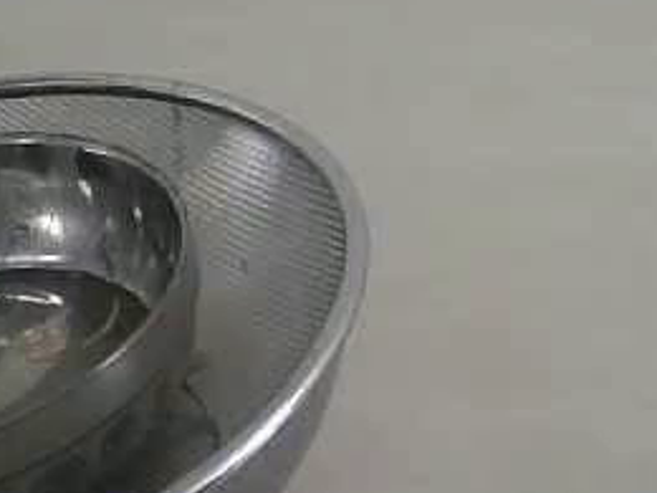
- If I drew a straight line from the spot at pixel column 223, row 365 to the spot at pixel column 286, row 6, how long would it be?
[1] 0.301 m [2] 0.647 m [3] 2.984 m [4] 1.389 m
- [1] 0.301 m
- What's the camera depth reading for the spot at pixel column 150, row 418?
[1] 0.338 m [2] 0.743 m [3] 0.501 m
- [1] 0.338 m
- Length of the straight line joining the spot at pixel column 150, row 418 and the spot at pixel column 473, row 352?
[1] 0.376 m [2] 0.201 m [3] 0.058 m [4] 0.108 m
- [4] 0.108 m
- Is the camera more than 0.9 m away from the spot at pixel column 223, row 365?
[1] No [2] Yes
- [1] No
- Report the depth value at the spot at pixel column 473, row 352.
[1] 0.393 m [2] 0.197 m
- [1] 0.393 m
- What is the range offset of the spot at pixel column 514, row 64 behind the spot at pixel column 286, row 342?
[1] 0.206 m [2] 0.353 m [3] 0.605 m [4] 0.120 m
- [1] 0.206 m
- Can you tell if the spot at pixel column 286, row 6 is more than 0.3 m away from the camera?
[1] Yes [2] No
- [1] Yes
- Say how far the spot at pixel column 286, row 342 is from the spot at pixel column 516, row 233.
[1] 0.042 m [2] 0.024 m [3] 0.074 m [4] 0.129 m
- [4] 0.129 m
